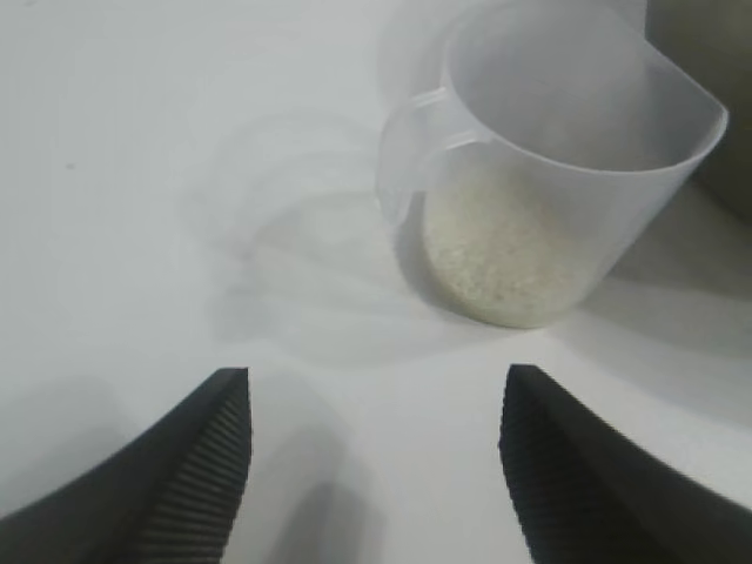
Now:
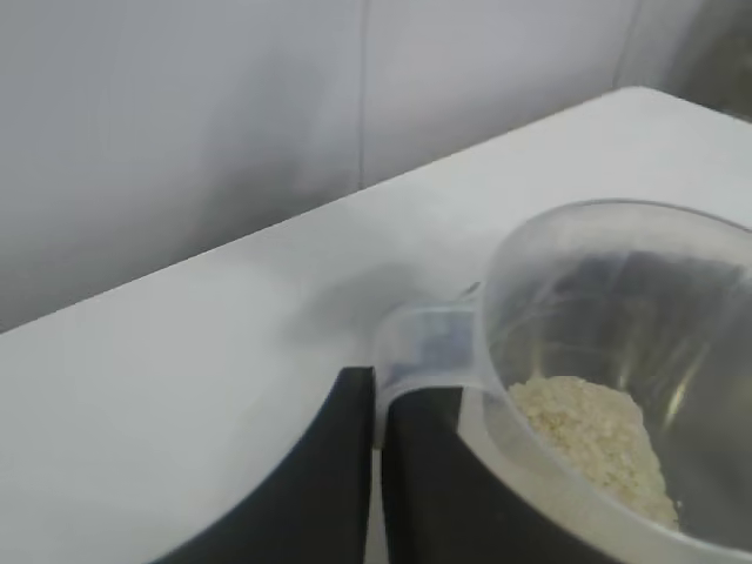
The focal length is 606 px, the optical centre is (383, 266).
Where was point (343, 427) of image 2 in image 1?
on the gripper
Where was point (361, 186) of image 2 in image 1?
out of view
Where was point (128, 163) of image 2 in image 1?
out of view
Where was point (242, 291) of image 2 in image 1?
out of view
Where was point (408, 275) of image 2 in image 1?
out of view
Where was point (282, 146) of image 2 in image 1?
out of view
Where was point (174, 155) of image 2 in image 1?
out of view
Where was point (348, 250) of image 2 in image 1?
out of view
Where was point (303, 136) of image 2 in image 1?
out of view
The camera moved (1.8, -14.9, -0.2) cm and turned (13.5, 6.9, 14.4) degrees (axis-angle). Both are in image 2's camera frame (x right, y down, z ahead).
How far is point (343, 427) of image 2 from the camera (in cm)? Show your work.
Match in image 1: it moves with the camera, so can't triangulate
Depth ≈ 9.3 cm
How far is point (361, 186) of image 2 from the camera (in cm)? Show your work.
Match in image 1: out of view, so can't triangulate
Depth ≈ 60.0 cm
